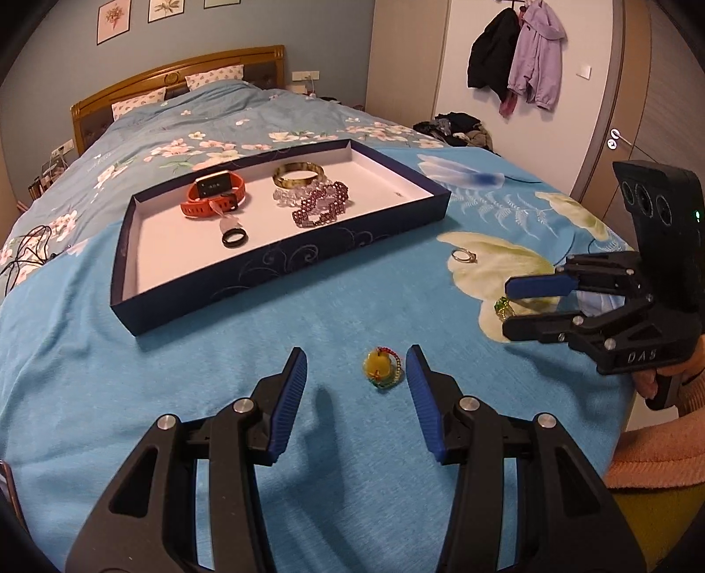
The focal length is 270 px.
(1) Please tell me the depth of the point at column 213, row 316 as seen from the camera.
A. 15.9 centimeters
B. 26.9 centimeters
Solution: A.
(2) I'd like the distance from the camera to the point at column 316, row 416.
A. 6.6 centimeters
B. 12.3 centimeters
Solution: B.
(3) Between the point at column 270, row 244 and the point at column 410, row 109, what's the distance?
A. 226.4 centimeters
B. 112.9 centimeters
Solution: A.
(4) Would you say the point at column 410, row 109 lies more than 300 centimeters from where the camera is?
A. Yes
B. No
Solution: B.
